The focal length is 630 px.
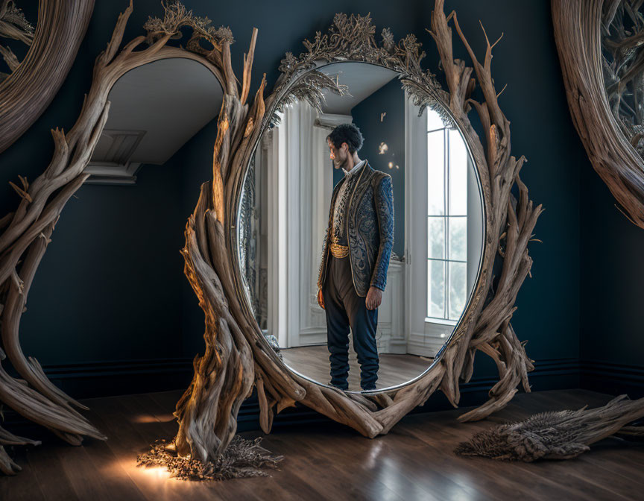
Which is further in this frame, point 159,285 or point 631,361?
point 631,361

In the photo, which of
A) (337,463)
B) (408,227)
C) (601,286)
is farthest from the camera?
(601,286)

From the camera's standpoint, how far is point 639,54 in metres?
3.14

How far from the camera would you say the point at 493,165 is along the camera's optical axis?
2.96 meters

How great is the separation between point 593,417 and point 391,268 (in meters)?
1.02

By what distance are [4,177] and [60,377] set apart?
31.6 inches

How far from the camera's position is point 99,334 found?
8.41 feet

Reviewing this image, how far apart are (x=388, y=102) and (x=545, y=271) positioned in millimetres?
1271

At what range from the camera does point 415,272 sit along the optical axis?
2.79m

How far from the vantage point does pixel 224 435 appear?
2.34 meters

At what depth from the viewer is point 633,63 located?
3145mm

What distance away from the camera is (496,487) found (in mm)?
2102

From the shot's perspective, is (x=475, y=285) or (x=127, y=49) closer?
(x=127, y=49)

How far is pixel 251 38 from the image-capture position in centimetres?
262

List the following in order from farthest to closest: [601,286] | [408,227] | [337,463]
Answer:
[601,286]
[408,227]
[337,463]

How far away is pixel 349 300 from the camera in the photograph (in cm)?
268

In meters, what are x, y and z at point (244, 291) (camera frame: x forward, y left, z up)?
(2.48, 0.31, -0.16)

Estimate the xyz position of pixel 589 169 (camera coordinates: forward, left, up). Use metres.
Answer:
(3.33, -1.41, 0.43)

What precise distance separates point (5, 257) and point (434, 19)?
2075mm

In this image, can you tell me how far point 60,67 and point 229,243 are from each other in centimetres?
91

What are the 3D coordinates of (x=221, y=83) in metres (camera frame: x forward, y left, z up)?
(2.53, 0.41, 0.67)

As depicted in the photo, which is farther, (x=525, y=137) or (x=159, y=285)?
(x=525, y=137)

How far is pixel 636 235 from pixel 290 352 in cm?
191
